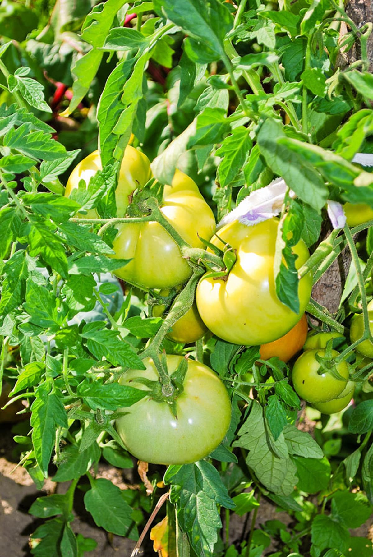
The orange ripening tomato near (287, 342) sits 0.671 m from the camera.
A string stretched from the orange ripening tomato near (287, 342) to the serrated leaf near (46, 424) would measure 0.235 m.
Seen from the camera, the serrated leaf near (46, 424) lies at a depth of 0.522 m.
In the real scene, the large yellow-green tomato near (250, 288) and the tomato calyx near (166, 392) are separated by 0.114 m, point to point.
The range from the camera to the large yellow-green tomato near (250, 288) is 0.541 m.
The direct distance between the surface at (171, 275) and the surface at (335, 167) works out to 0.227 m.
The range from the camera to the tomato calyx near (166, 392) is 0.598 m.
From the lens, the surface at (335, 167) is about 0.415 m away.
